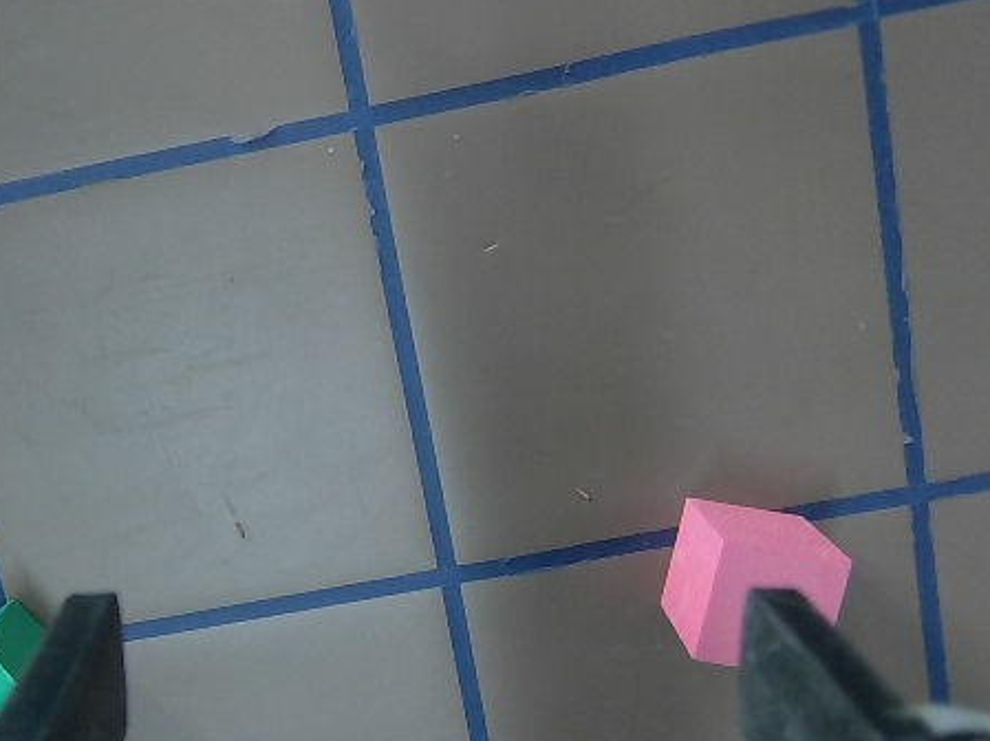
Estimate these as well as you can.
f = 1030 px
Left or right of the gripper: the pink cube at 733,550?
Pretty sure it's right.
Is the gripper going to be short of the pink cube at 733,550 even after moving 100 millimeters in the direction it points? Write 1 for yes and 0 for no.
1
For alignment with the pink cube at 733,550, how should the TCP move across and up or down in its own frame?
It's 149 millimeters to the right and 107 millimeters down.
